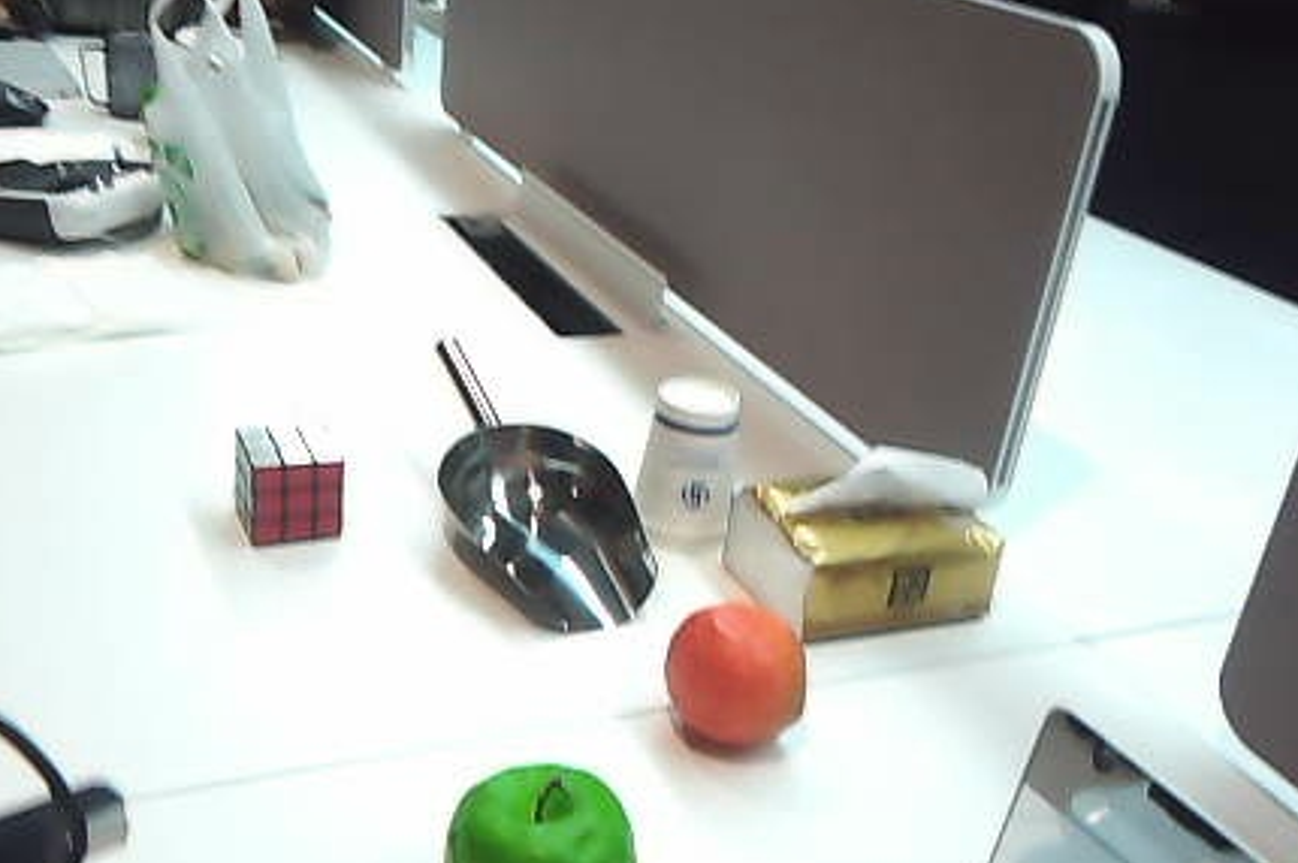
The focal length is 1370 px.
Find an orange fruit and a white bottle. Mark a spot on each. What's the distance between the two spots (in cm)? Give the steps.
Orange fruit: at (738, 659), depth ~ 68.0 cm
White bottle: at (683, 493), depth ~ 88.5 cm
Difference across the image ~ 7.5 cm
Depth difference = 88.5 - 68.0 = 20.5 cm
Total distance = sqrt(difference across the image**2 + depth difference**2) = sqrt(7.5**2 + 20.5**2) = 21.8 cm
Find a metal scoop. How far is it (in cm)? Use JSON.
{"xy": [547, 526], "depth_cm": 85.2}
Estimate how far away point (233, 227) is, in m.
1.29
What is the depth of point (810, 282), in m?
1.06
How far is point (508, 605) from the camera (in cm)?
82.1
